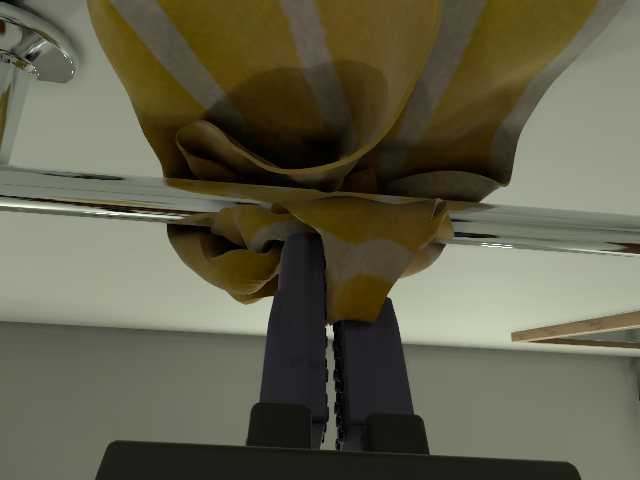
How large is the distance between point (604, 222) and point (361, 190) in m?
0.099

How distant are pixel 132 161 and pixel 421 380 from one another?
1653mm

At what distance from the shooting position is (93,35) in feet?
0.626

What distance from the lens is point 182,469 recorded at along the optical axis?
6.3cm

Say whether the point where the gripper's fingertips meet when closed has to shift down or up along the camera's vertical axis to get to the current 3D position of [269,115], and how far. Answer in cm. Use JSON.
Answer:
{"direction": "up", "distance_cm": 4.7}

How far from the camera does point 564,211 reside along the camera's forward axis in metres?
0.189

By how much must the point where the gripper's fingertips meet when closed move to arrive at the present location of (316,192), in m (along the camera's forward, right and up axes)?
(0.051, -0.004, 0.023)

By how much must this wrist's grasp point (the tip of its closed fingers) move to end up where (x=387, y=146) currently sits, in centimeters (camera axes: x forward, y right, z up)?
(4.5, 2.3, 4.0)

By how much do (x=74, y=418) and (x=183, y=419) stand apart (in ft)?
1.233

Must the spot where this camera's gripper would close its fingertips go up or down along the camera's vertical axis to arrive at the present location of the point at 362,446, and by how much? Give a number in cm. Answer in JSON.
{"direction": "down", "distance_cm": 3.2}

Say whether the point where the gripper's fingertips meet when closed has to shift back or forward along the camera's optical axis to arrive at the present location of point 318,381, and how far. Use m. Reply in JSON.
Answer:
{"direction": "back", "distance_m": 0.042}

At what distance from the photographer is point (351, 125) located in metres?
0.138

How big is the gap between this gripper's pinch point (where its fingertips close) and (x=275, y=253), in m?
0.015

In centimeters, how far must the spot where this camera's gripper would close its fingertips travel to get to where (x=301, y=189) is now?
5.9

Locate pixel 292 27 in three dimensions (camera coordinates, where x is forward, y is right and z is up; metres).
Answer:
(0.115, -0.007, 0.053)

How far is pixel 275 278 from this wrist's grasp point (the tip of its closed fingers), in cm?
2.1

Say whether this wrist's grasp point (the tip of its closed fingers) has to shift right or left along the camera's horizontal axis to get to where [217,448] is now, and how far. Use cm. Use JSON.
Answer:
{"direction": "left", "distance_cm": 1.7}

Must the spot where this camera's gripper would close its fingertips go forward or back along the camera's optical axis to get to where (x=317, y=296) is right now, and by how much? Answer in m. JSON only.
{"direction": "back", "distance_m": 0.025}

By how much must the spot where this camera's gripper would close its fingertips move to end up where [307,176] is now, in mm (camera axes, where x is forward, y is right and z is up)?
(-7, -6, 22)

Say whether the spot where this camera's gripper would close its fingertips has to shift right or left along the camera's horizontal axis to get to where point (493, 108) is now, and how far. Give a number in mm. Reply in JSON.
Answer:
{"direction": "right", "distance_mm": 61}
